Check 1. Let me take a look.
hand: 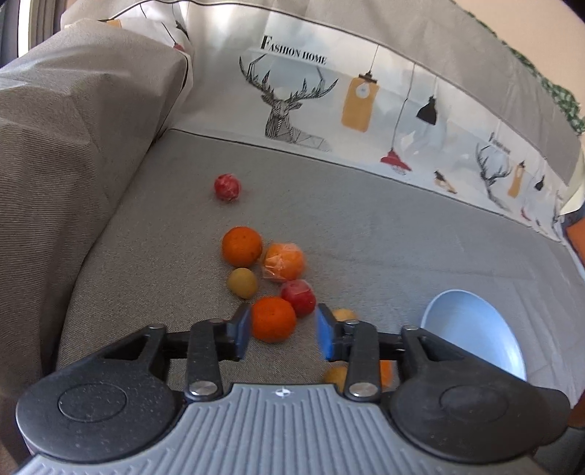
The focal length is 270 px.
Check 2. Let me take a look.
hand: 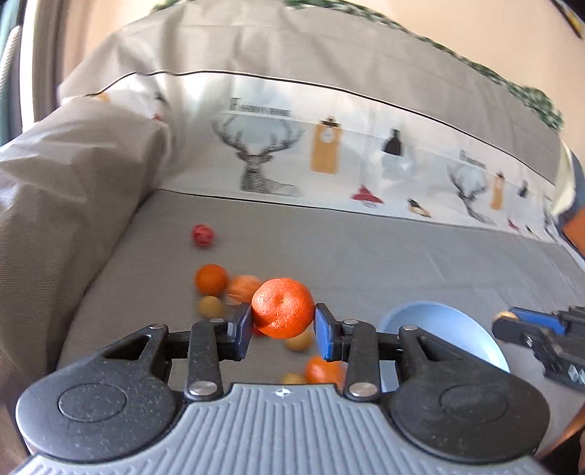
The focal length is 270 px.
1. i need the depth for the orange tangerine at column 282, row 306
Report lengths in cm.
The camera is 14.1cm from the orange tangerine at column 282, row 306.
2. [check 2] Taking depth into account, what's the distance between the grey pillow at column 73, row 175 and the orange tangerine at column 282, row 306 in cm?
It comes to 23.8cm.
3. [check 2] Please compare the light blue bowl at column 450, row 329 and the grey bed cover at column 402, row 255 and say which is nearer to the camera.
Closer: the light blue bowl
